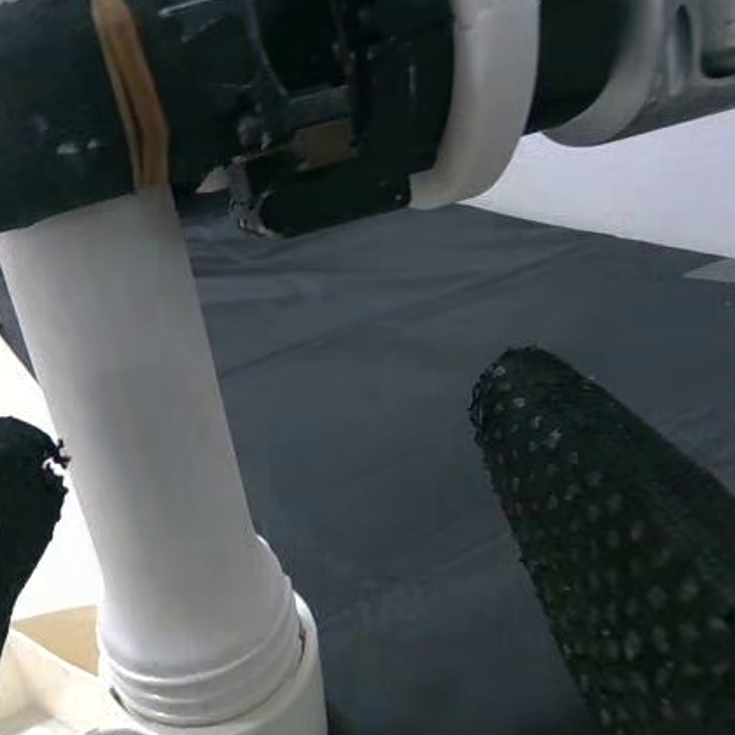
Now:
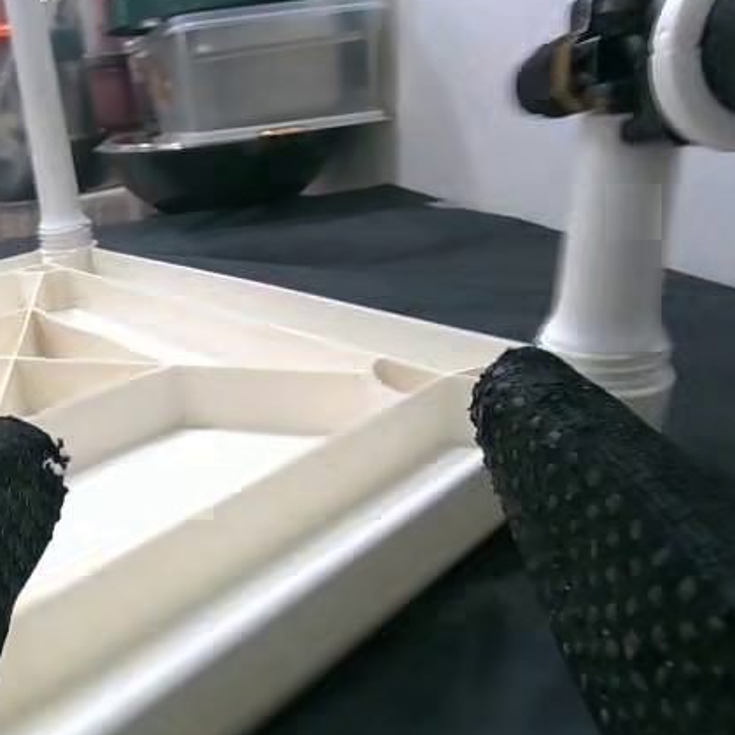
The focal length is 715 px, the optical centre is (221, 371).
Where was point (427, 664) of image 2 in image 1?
hidden
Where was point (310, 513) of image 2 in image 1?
hidden
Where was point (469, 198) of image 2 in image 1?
hidden
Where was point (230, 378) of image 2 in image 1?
hidden
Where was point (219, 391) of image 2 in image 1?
hidden
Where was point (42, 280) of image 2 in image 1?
out of view
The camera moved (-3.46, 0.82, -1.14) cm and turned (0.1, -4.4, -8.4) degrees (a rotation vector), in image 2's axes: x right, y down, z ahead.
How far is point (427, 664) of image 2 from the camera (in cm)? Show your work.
In image 1: hidden, so can't triangulate
Depth by eye ≈ 19.3 cm
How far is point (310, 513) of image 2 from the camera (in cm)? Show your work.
In image 1: hidden, so can't triangulate
Depth by eye ≈ 21.3 cm
